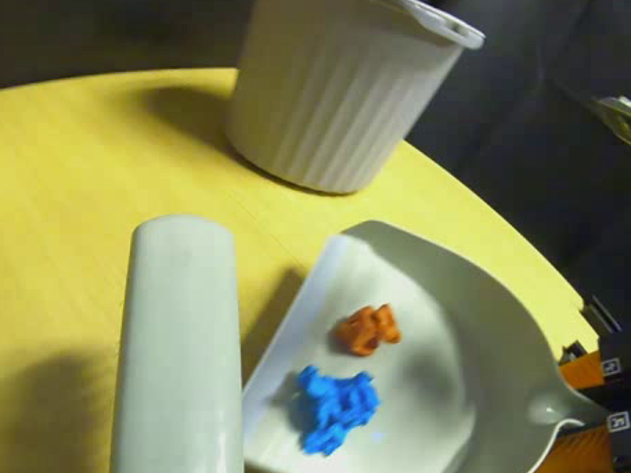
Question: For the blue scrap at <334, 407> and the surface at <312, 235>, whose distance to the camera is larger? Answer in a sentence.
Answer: As for the blue scrap at <334, 407> and the surface at <312, 235>, the farther away is the surface at <312, 235>.

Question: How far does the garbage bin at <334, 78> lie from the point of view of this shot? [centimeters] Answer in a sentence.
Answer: From where the picture was taken, the garbage bin at <334, 78> is about 38.5 cm away.

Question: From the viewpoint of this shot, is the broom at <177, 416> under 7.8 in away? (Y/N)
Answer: Y

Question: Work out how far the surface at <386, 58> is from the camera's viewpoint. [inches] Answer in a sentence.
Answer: The surface at <386, 58> sits 14.2 in from the camera.

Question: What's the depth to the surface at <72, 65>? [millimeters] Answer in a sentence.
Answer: In this image, the depth of the surface at <72, 65> is roughly 500 mm.

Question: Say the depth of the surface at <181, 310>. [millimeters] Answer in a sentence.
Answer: The distance between the lens and the surface at <181, 310> is 126 mm.

